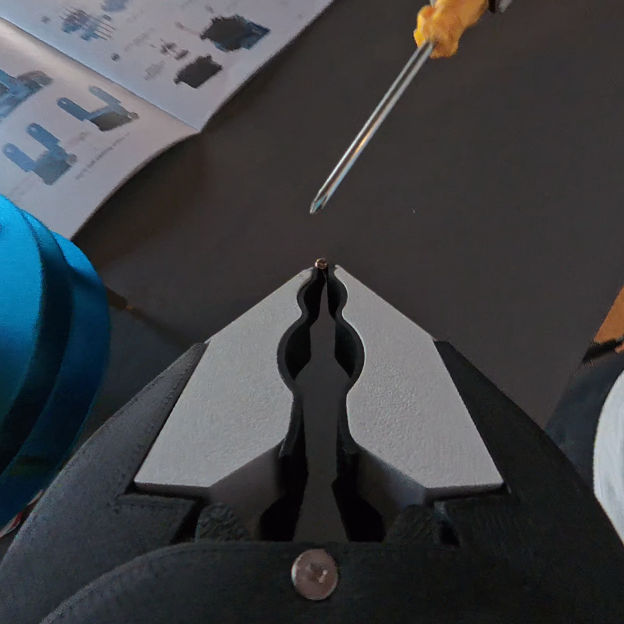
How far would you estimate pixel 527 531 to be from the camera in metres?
0.057

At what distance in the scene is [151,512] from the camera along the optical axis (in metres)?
0.063

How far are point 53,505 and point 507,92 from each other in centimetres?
24.9

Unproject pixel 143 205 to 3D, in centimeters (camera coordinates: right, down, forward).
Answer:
(-9.2, -5.9, 21.6)

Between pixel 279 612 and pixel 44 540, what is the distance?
0.038 meters

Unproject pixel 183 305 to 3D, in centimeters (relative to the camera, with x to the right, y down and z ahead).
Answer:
(-6.1, -0.4, 18.9)

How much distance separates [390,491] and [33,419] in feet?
0.324

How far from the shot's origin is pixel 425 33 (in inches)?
5.11

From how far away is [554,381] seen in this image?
5.82 inches

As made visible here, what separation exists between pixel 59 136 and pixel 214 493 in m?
0.246

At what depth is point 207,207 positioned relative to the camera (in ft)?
0.681

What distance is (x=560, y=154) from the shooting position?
7.16 inches

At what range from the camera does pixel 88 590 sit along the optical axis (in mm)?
51

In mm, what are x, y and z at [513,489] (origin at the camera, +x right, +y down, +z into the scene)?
(34, 29, 63)

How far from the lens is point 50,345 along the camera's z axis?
0.114 m

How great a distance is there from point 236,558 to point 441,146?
0.201 m

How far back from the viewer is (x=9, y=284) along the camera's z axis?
0.375ft
